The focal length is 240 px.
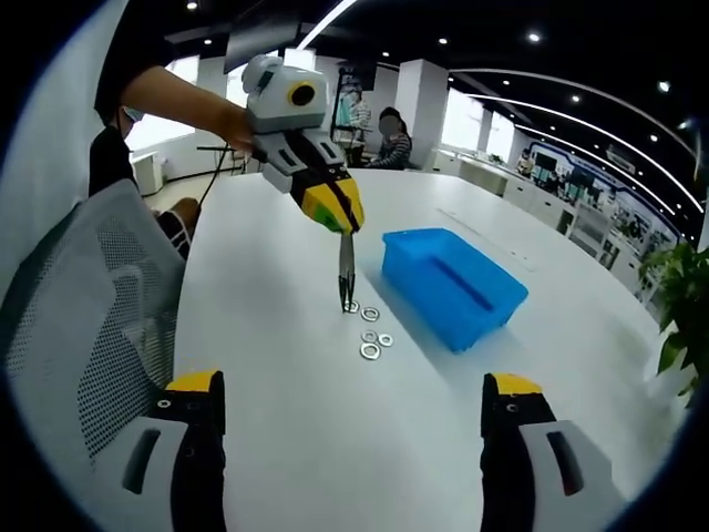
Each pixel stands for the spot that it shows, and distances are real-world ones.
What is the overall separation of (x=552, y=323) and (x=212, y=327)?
450 mm

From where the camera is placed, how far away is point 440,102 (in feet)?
11.201

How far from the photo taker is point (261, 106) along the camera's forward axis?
6.22 inches

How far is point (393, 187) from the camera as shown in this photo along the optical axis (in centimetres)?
69.9

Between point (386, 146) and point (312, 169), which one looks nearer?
point (312, 169)

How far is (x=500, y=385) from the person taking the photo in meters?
0.084

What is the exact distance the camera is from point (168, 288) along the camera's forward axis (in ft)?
0.794

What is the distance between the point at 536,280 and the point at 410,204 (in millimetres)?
361

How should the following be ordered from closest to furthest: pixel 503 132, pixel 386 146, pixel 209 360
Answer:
pixel 209 360, pixel 386 146, pixel 503 132

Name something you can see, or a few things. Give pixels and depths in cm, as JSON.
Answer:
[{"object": "washer", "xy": [349, 307], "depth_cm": 24.9}]

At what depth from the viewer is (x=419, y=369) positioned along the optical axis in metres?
0.195

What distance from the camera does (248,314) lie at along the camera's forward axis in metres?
0.226

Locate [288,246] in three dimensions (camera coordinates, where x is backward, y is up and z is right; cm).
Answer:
(-34.2, 3.6, -10.1)

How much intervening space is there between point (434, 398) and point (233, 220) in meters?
0.437

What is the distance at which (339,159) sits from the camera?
0.208 metres

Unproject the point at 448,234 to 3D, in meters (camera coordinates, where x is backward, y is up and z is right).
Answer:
(-0.334, 0.055, 0.141)

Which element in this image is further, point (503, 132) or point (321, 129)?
point (503, 132)

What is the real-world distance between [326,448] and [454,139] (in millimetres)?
5886
